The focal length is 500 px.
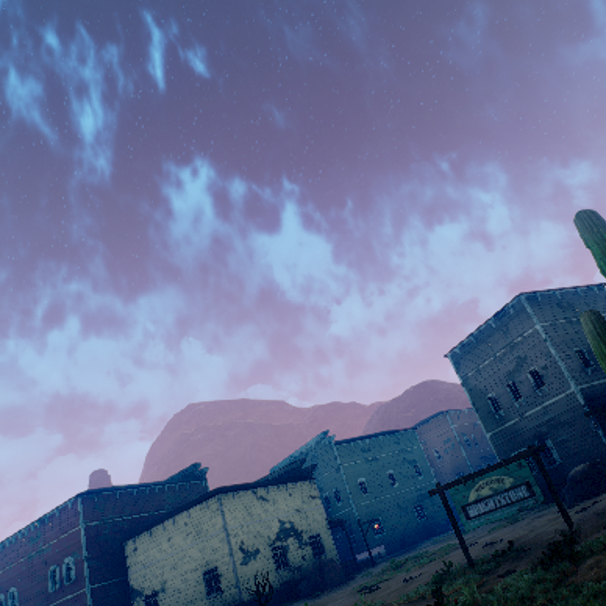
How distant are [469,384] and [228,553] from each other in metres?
18.8

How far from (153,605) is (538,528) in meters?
26.7

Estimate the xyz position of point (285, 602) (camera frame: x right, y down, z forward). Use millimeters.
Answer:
(-1038, 18557, 31364)

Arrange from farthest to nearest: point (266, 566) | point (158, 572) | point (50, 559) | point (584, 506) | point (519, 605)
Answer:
point (50, 559), point (158, 572), point (266, 566), point (584, 506), point (519, 605)

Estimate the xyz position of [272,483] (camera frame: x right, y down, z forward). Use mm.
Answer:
(-2071, 12796, 35706)

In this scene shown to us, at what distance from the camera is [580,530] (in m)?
8.50

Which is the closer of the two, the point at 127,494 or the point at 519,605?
the point at 519,605

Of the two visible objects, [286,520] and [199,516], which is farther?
[286,520]

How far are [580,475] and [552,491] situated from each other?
12.0 metres

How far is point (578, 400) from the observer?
2675cm

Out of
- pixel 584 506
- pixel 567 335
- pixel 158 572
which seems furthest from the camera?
pixel 158 572

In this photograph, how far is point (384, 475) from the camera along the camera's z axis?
5276cm

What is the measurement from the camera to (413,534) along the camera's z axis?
50.6 meters

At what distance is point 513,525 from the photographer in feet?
74.9

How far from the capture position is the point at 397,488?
52.7 m

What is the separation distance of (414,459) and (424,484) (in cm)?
276

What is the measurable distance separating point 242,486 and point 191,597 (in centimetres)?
696

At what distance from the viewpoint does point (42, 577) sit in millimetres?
37989

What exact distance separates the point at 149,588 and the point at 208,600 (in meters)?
5.72

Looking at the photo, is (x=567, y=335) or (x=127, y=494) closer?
(x=567, y=335)

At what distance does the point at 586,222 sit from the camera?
616cm

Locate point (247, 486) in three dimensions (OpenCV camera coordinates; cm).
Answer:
(-366, 1243, 3418)

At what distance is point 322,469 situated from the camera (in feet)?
174
